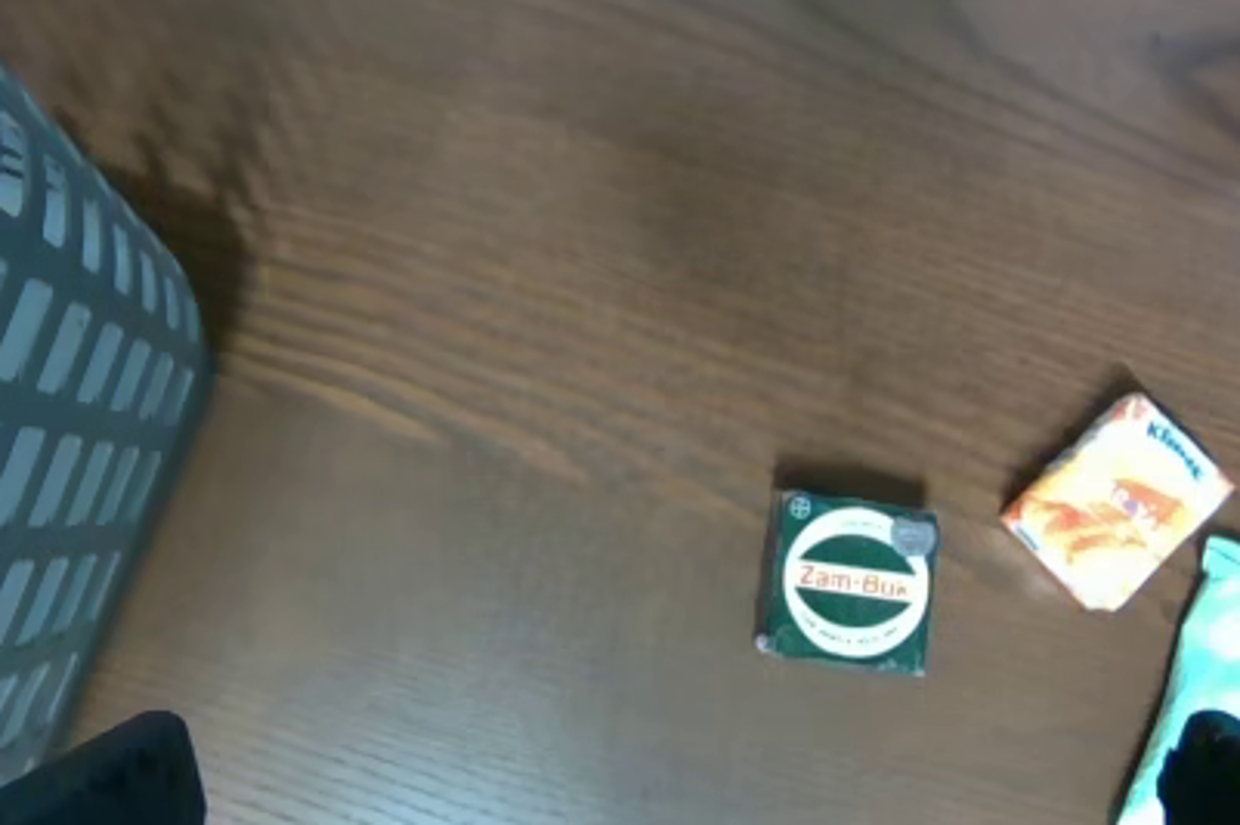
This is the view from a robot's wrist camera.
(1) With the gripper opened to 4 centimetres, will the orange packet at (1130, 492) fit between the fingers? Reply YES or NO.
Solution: NO
